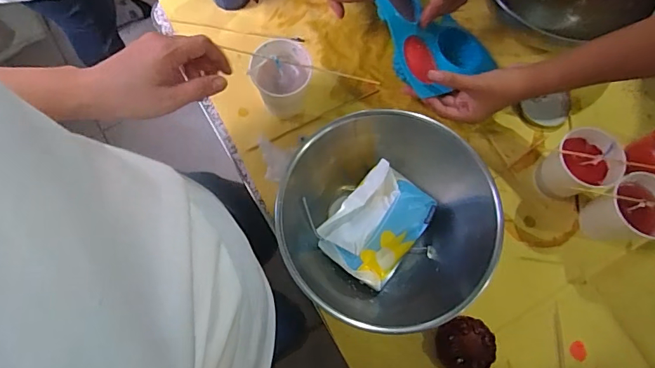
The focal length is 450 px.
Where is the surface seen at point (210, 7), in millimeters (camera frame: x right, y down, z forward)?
(-169, -253, 644)

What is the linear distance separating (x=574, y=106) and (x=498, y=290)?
0.278m

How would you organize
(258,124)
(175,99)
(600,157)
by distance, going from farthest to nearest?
1. (258,124)
2. (600,157)
3. (175,99)

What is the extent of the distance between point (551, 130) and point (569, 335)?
0.259 m

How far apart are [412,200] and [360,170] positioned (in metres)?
0.090

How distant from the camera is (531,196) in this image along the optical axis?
568mm

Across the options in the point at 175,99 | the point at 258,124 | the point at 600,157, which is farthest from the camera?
the point at 258,124

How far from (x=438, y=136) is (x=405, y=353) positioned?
25.0 cm

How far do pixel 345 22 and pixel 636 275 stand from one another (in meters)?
0.488

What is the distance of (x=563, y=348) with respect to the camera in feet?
1.707

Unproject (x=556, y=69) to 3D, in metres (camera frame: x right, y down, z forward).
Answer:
(0.253, -0.126, 0.494)

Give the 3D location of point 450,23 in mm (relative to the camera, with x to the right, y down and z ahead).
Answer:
(166, -217, 605)

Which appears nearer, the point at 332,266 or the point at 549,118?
the point at 332,266

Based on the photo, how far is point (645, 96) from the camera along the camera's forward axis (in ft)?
1.990

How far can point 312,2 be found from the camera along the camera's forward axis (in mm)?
650

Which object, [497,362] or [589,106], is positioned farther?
[589,106]

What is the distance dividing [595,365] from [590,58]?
0.345 m

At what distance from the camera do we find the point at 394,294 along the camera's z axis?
51.7 centimetres

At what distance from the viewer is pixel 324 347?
1.538 meters

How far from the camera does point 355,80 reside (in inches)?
23.58

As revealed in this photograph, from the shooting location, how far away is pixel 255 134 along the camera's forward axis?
0.589 metres

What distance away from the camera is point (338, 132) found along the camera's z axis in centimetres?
51.2
